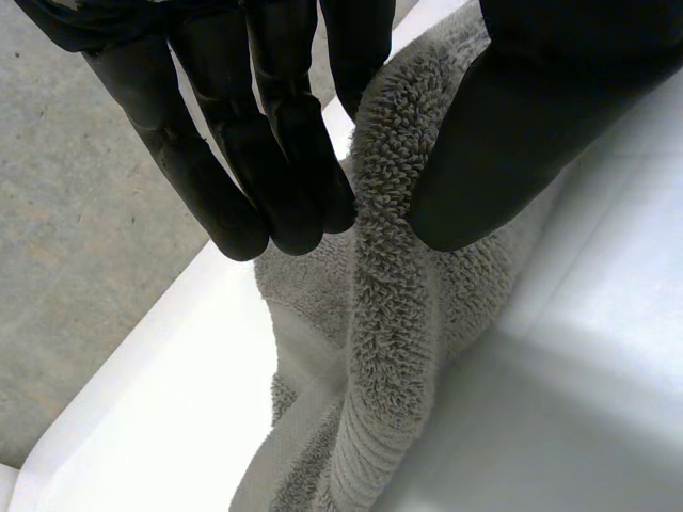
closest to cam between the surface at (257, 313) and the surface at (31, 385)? surface at (257, 313)
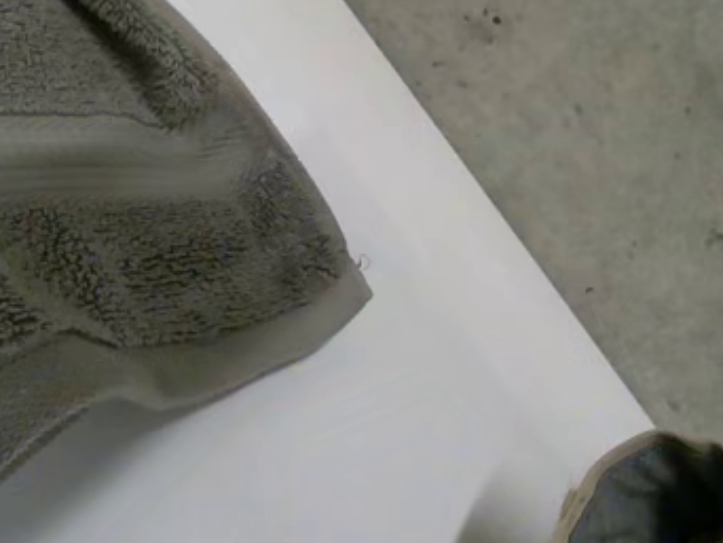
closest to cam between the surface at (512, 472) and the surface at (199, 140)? surface at (199, 140)
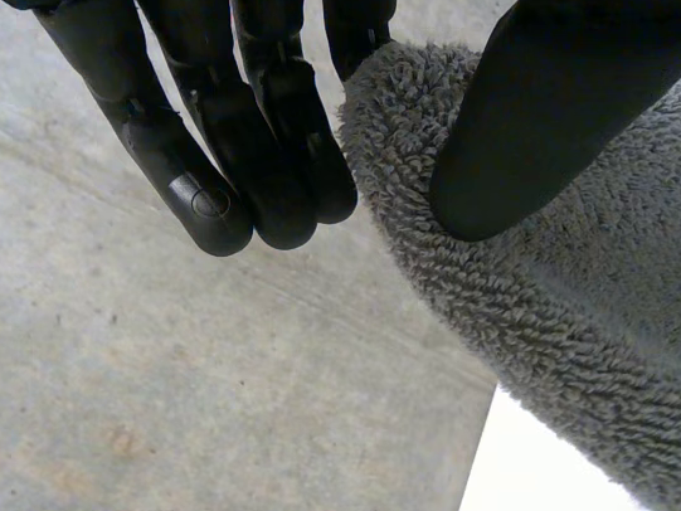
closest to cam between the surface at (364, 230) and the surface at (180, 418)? surface at (180, 418)
